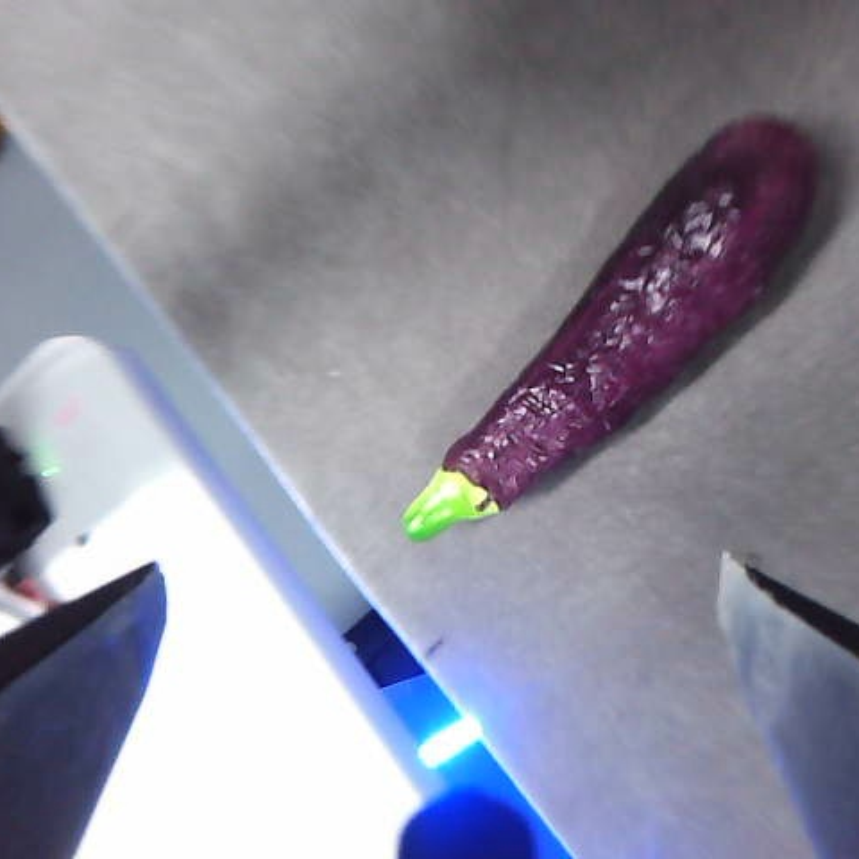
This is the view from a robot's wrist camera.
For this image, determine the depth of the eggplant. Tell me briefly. Approximately 24.3 cm.
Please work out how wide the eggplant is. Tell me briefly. Roughly 3.8 cm.
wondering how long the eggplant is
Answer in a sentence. I make the eggplant about 14.7 cm.
